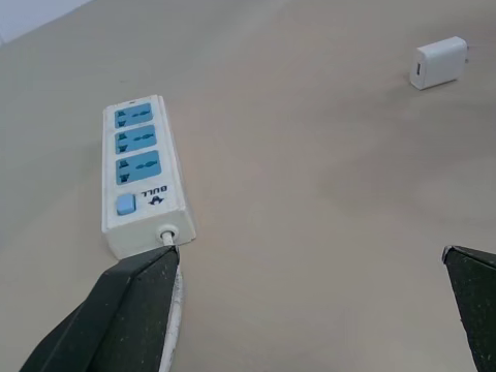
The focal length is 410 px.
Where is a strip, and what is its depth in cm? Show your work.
Position in the image: (142, 172)
Edges: (101, 185), (180, 166)
Span in pixels = √((180 - 101)² + (185 - 166)²) = 81 px
True span ≈ 5.3 cm
Depth = focal length · true span / span in pixels = 410 · 5.3 / 81 = 26.8 cm
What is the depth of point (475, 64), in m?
0.40
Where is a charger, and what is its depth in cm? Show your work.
Position in the image: (439, 62)
Edges: (411, 71), (466, 55)
Span in pixels = √((466 - 411)² + (71 - 55)²) = 57 px
True span ≈ 5.2 cm
Depth = focal length · true span / span in pixels = 410 · 5.2 / 57 = 37.4 cm
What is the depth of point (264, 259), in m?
0.26
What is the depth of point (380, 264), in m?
0.25
